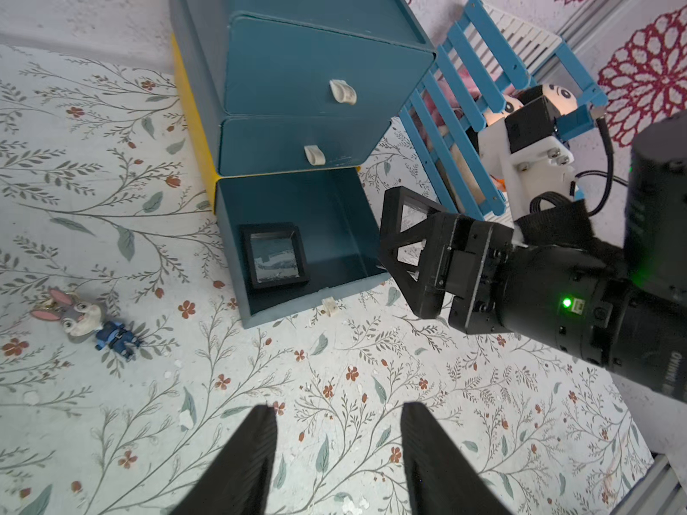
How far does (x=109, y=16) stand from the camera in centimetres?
36.3

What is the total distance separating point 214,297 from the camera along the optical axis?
314 millimetres

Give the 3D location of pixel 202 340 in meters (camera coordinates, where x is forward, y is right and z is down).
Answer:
(0.294, -0.142, 0.078)

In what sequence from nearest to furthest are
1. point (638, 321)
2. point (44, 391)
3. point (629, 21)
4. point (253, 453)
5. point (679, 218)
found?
point (253, 453)
point (679, 218)
point (638, 321)
point (44, 391)
point (629, 21)

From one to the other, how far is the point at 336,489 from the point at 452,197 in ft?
1.495

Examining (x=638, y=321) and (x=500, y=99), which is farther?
(x=500, y=99)

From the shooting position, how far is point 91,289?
0.893 ft

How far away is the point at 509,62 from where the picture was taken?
1.348ft

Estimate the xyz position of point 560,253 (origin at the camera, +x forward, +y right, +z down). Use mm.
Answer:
(168, 128, -2)

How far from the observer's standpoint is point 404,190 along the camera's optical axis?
0.256m

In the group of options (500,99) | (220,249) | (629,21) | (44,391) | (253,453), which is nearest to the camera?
(253,453)

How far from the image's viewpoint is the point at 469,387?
415mm

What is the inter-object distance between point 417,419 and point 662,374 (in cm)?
13.5

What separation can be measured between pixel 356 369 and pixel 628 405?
62.6cm

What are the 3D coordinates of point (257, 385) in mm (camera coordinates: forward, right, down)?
(299, -88, 123)

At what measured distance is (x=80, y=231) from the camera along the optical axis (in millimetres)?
286

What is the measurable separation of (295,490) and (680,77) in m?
0.825

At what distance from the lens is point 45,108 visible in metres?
0.317

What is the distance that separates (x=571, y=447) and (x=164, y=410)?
1.892ft

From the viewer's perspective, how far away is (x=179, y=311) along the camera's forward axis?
0.295 meters

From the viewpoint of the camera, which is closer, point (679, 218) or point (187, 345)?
point (679, 218)

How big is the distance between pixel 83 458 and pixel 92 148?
288mm
